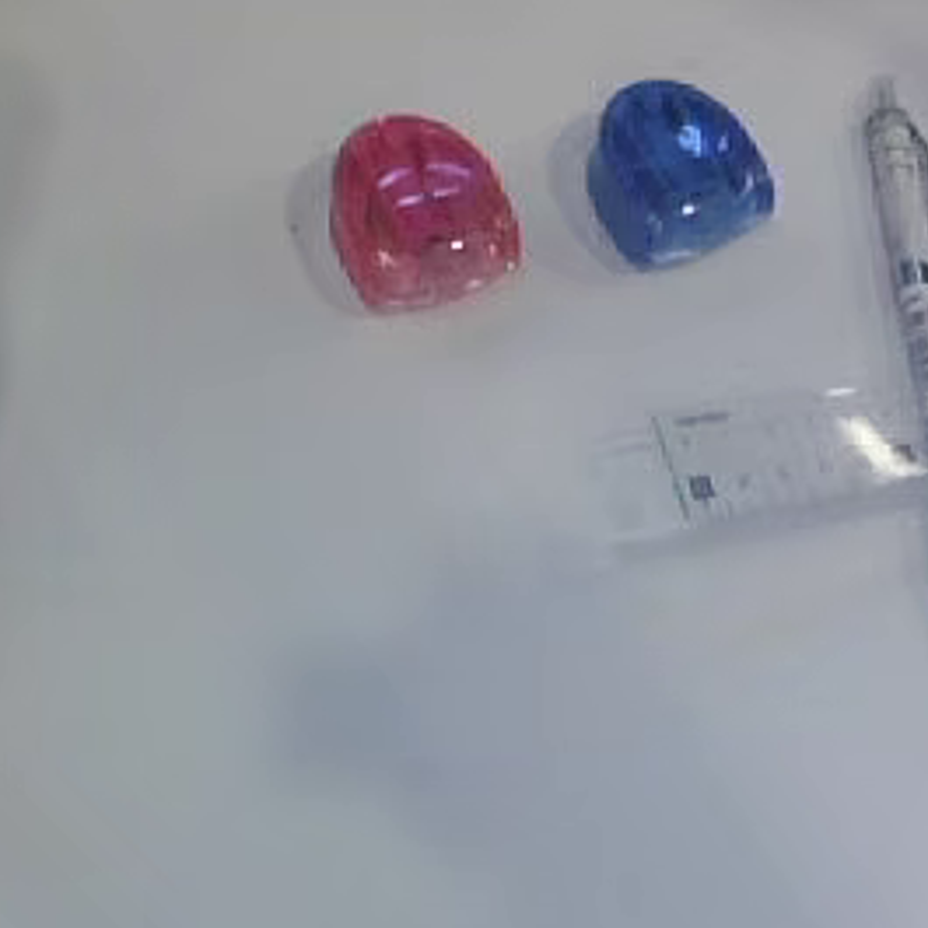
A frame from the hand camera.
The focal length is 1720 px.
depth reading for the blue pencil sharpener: 38.8 centimetres.
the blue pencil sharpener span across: 3.8 centimetres.
